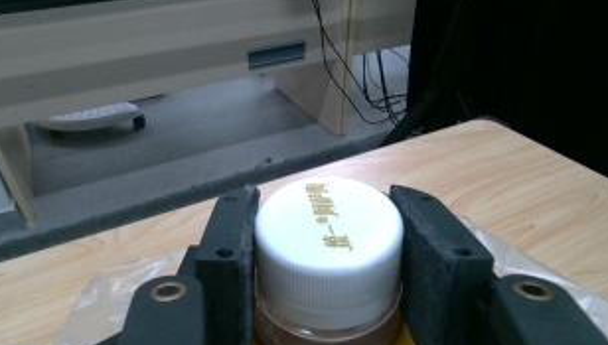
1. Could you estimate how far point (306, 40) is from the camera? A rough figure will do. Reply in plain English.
Roughly 5 ft.
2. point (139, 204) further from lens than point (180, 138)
no
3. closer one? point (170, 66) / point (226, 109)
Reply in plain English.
Pretty sure it's point (170, 66).
